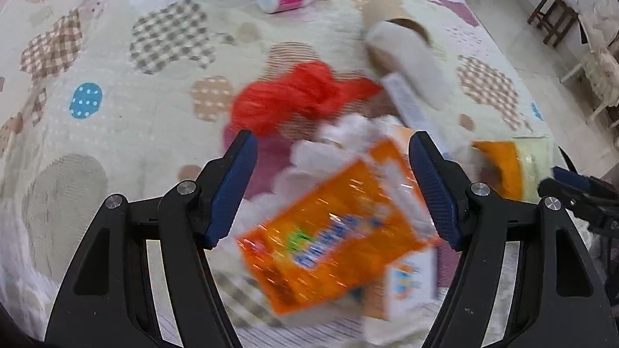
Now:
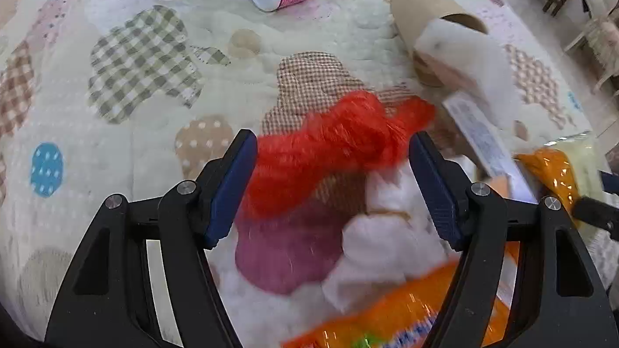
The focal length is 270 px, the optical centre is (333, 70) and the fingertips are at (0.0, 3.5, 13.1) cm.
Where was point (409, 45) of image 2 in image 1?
[369, 43]
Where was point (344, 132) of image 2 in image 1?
[302, 80]
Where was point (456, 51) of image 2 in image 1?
[389, 40]
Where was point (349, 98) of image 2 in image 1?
[309, 62]
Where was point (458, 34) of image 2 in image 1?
[393, 30]
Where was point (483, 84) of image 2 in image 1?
[404, 63]
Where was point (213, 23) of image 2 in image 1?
[227, 17]
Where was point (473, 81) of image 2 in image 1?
[398, 61]
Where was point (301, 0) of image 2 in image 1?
[295, 7]
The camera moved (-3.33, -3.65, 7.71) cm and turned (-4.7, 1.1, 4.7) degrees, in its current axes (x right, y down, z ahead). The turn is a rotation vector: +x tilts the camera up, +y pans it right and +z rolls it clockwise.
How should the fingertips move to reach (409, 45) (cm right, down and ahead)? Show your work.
Match in image 1: (369, 43)
Lens distortion: small
Without the rotation = (369, 43) rotated by (4.7, -1.1, -4.7) degrees = (361, 18)
Parallax in x = 361 − 409 = -48 px
Pixels from centre = 361 − 333 = 28 px
Depth = (focal length × move right − pixels from centre × move ahead) ÷ parallax = (270 × (-3.33) − 28 × 7.71) ÷ (-48) = (-899.1 − 215.88) ÷ (-48) = -1114.98 ÷ (-48) = 23.2 cm
Right of the camera ≈ 6.8 cm
Down from the camera ≈ -2.2 cm
From the fingertips = (right, down, depth) − fingertips = (6.8, -2.2, 23.2) − (0.0, 3.5, 13.1) = (6.8, -5.7, 10.1) cm
Between the fingers? no
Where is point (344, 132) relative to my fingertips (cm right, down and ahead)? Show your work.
Match in image 1: (302, 80)
Lens distortion: small
Without the rotation = (302, 80) rotated by (4.7, -1.1, -4.7) degrees = (297, 61)
Parallax in y = 61 − 132 = -71 px
Pixels from centre = 61 − 70 = -9 px
Depth = (focal length × move down − pixels from centre × move ahead) ÷ parallax = (270 × (-3.65) − (-9) × 7.71) ÷ (-71) = (-985.5 − (-69.39)) ÷ (-71) = -916.11 ÷ (-71) = 12.9 cm
Right of the camera = (x − centre x) × depth ÷ focal length = (344 − 333) × 12.9 ÷ 270 = 0.5 cm
Down from the camera = (y − centre y) × depth ÷ focal length = (132 − 70) × 12.9 ÷ 270 = 3.0 cm
From the fingertips = (right, down, depth) − fingertips = (0.5, 3.0, 12.9) − (0.0, 3.5, 13.1) = (0.5, -0.5, -0.2) cm
Between the fingers? yes
